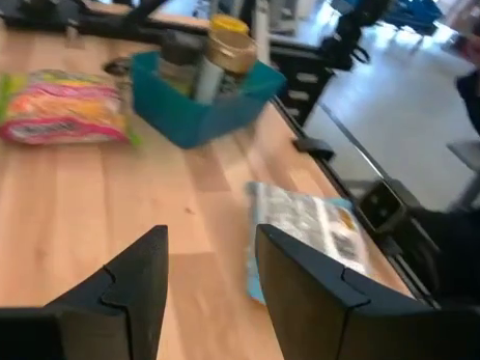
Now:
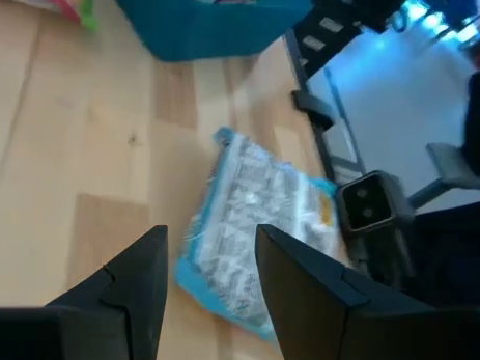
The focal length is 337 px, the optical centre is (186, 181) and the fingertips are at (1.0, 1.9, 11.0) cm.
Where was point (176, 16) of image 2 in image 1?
[191, 117]
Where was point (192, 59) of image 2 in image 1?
[209, 141]
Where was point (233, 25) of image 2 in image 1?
[231, 109]
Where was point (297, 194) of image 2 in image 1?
[318, 213]
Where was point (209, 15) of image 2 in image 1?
[213, 109]
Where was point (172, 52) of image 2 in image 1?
[193, 141]
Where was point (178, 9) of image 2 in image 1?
[191, 113]
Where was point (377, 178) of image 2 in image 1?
[381, 184]
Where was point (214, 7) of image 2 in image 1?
[215, 103]
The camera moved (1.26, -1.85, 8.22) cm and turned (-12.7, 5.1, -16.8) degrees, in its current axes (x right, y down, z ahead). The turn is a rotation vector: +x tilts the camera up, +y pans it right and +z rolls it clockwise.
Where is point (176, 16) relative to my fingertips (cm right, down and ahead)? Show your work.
Same point in image 1: (191, 117)
Lens distortion: small, but the parallax is too slight for a reliable depth
Depth by eye ≈ 26.1 cm
Right of the camera = (x - centre x) * depth / focal length = (176 - 186) * 26.1 / 337 = -0.8 cm
Down from the camera = (y - centre y) * depth / focal length = (16 - 181) * 26.1 / 337 = -12.8 cm
From the fingertips = (right, down, depth) - fingertips = (-0.8, -12.8, 26.1) - (1.0, 1.9, 11.0) = (-1.8, -14.7, 15.1) cm
Between the fingers? no
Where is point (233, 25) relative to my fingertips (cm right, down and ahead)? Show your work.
Same point in image 1: (231, 109)
Lens distortion: small, but the parallax is too slight for a reliable depth
Depth by eye ≈ 29.4 cm
Right of the camera = (x - centre x) * depth / focal length = (233 - 186) * 29.4 / 337 = 4.1 cm
Down from the camera = (y - centre y) * depth / focal length = (25 - 181) * 29.4 / 337 = -13.6 cm
From the fingertips = (right, down, depth) - fingertips = (4.1, -13.6, 29.4) - (1.0, 1.9, 11.0) = (3.1, -15.5, 18.4) cm
Between the fingers? no
